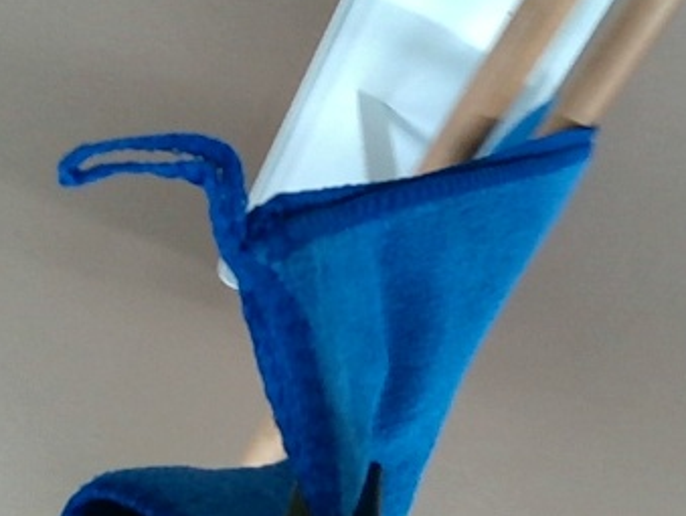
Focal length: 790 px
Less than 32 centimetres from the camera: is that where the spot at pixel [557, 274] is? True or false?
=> False
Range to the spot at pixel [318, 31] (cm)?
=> I'd say 35.3 centimetres.
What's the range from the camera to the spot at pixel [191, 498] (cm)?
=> Its depth is about 15.3 centimetres.
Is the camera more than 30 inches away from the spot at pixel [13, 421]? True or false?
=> False
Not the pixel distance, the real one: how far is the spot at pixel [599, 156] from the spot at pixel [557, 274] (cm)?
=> Approximately 7.2 centimetres.
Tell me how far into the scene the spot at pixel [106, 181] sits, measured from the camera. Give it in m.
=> It's roughly 0.389 metres from the lens.
